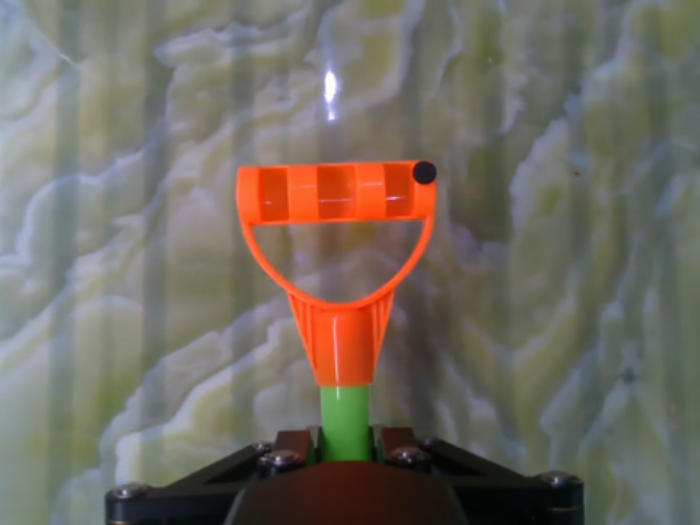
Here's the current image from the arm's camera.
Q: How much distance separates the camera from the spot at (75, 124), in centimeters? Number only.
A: 30.6
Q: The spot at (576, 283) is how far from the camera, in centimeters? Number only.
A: 30.9
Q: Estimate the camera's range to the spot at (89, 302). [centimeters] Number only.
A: 30.0
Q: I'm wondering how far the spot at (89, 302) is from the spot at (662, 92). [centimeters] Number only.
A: 28.8
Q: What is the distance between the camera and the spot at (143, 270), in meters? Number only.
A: 0.302
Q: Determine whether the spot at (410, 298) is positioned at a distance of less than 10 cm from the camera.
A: nope
